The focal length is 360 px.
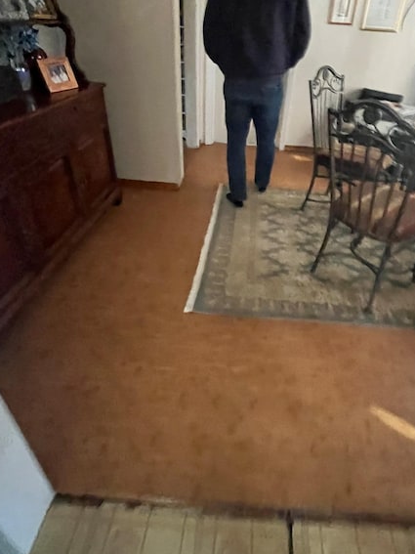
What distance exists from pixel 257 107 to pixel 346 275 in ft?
3.62

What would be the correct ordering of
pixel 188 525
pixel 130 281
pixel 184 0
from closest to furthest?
pixel 188 525 < pixel 130 281 < pixel 184 0

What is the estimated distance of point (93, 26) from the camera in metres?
1.98

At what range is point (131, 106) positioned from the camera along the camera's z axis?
2232 millimetres

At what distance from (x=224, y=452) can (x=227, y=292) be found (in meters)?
0.72

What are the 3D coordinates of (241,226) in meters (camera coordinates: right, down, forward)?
(0.21, -0.32, 2.19)

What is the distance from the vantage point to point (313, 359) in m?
1.49

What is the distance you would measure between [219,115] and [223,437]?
2707mm

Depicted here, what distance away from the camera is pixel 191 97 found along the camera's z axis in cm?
286

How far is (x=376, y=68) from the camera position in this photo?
8.79ft

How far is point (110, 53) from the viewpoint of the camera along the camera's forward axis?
2.05 metres

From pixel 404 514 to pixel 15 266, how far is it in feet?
5.13

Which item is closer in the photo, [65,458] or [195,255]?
[65,458]

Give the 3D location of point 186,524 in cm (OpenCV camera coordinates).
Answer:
(-5, 66, 111)

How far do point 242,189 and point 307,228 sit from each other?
0.49 meters

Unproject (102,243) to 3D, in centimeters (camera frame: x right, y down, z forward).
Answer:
(-57, -20, 207)

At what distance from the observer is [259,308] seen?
1.70 m

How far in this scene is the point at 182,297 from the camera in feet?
5.77

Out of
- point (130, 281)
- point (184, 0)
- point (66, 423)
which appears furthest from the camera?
point (184, 0)

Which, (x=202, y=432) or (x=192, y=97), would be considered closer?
(x=202, y=432)

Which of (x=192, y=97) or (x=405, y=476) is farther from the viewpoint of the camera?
(x=192, y=97)

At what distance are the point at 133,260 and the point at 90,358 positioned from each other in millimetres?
595

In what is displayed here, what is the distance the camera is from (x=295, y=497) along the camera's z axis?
1.14 m
